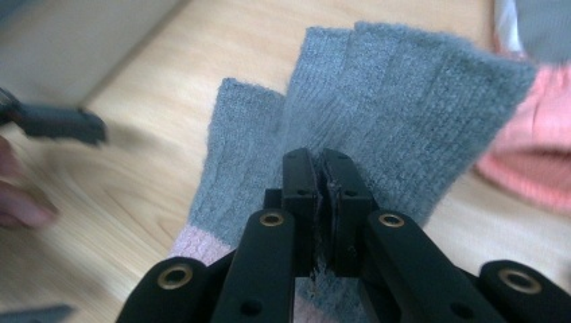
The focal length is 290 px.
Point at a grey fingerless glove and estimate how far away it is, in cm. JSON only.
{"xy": [377, 94], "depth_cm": 12.5}
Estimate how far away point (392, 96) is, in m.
0.117
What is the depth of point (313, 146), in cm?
13.3
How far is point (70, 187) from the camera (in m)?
0.201
